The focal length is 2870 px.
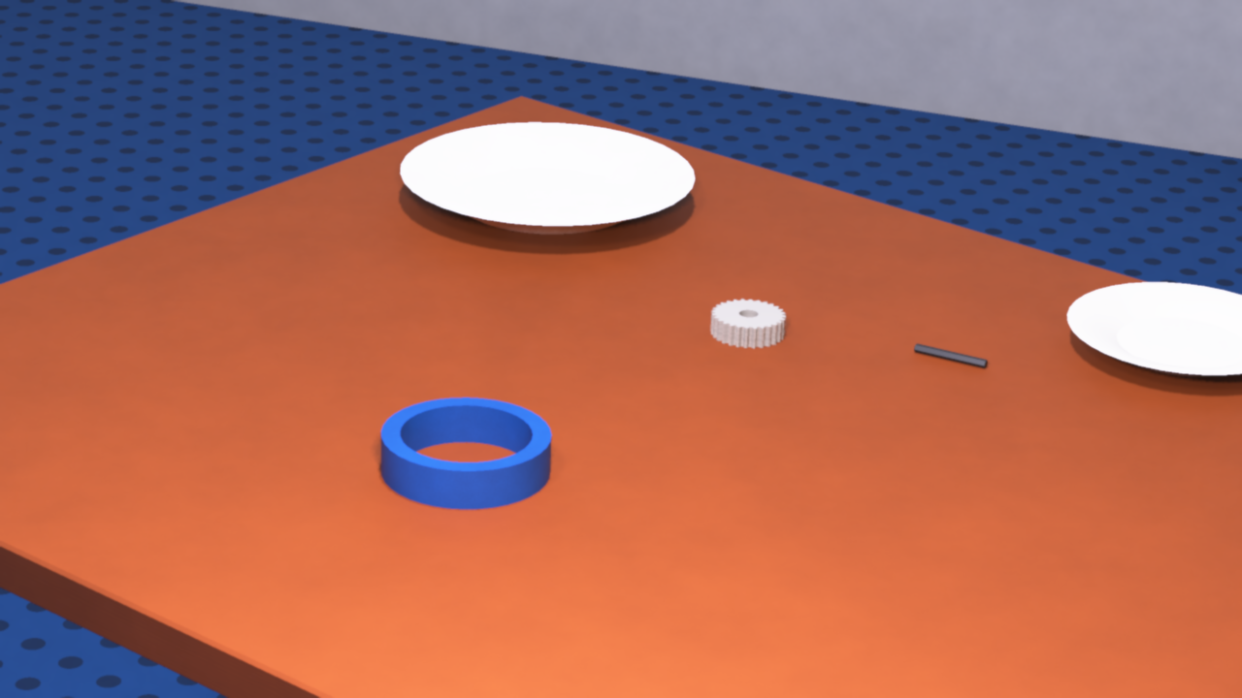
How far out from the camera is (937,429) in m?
1.73

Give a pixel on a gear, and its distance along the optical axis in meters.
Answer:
(748, 323), 1.834 meters

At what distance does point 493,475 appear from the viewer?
63.28 inches

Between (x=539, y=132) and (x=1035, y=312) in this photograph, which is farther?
(x=539, y=132)

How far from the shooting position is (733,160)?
2152mm

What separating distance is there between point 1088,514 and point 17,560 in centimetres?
59.8

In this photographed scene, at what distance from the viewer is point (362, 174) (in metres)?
2.10

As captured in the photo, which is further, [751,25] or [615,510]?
[751,25]

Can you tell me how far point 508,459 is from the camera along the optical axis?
5.311 ft

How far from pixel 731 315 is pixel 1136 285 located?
0.28m

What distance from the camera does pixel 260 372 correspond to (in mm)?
1771

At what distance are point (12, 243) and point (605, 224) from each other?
1877 millimetres

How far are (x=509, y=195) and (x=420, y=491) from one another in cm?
48.2

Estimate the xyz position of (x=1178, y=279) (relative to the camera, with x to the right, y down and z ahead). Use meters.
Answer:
(0.725, -0.090, 3.737)

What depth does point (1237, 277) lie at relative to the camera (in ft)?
12.30

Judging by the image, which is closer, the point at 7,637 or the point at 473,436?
the point at 473,436

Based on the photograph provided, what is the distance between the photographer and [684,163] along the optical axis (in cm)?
207.5

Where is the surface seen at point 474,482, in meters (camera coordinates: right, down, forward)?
(-0.082, 0.075, 1.606)
